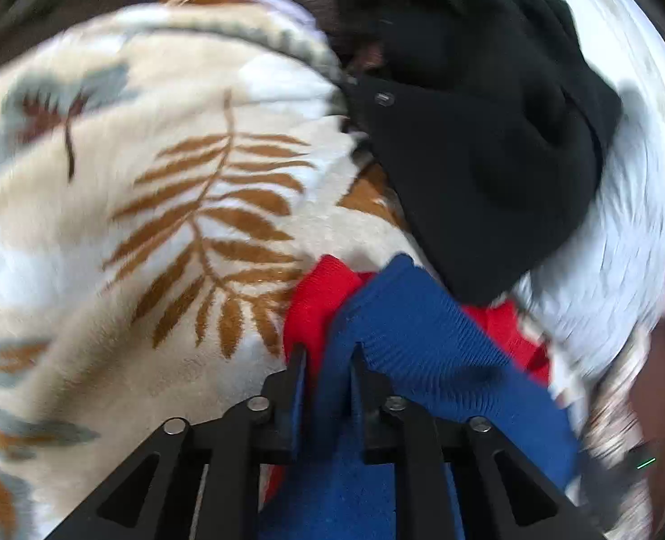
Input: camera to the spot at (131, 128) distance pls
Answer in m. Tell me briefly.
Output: 0.101m, roughly.
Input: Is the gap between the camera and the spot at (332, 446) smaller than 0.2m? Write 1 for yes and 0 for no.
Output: 1
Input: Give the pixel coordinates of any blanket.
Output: (137, 219)
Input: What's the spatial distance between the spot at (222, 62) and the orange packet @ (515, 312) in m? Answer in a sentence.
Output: I'd need a view that shows the orange packet, and this one doesn't.
